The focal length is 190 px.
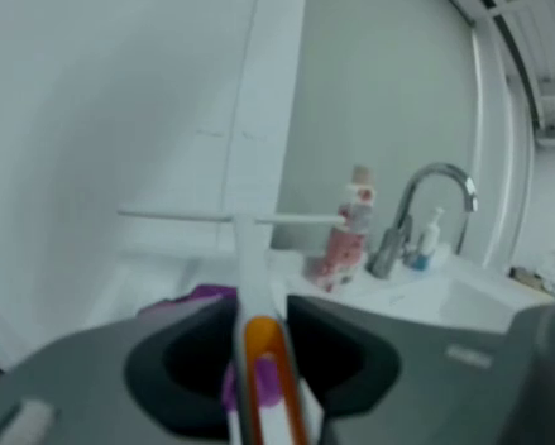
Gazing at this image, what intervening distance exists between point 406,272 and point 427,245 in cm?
8.5

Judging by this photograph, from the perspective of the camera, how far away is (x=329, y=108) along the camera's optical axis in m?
0.460

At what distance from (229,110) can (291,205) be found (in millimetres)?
292

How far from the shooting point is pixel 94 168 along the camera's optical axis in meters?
0.209

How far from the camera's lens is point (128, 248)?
258 mm

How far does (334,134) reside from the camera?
486 mm

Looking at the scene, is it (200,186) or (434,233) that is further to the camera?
(434,233)

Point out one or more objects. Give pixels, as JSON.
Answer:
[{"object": "squeegee", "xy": [250, 272]}]

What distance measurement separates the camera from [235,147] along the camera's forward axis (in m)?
0.278

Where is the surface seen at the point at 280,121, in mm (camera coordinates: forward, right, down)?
(291, 7, -167)

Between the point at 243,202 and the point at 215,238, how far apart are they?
0.248ft

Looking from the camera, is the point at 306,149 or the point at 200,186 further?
the point at 306,149

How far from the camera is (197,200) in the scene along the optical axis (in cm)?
28.1

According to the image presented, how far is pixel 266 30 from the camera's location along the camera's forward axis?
0.776ft

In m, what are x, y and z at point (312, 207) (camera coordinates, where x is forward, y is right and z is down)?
(0.520, 0.098, -0.039)

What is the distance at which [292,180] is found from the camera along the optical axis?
478 mm

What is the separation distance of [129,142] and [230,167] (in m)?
0.164

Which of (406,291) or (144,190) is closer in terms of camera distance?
(144,190)
